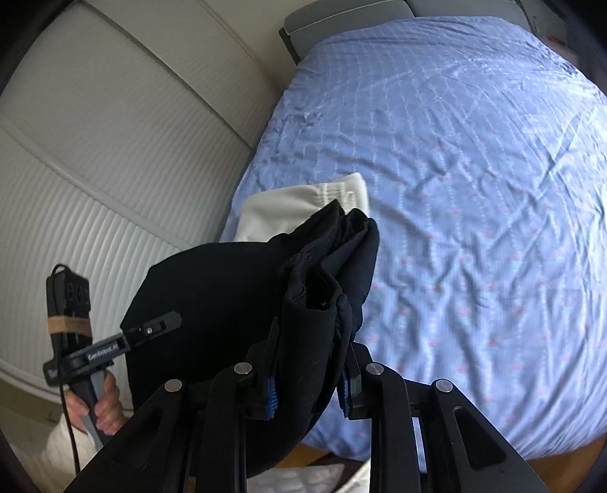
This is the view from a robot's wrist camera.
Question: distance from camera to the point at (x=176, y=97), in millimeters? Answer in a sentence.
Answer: The point at (x=176, y=97) is at a depth of 937 mm.

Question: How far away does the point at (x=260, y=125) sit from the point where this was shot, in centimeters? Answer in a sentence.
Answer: The z-distance from the camera to the point at (x=260, y=125) is 152.8 cm.

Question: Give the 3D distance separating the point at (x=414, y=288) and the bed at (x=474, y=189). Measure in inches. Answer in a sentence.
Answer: The actual distance between the point at (x=414, y=288) and the bed at (x=474, y=189) is close to 9.1 in.

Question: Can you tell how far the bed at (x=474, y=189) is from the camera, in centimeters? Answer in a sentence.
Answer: In camera coordinates, the bed at (x=474, y=189) has a depth of 34.9 cm.

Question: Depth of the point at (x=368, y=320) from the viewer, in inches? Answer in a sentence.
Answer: The point at (x=368, y=320) sits 15.6 in from the camera.

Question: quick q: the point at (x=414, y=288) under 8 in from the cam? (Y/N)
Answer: N

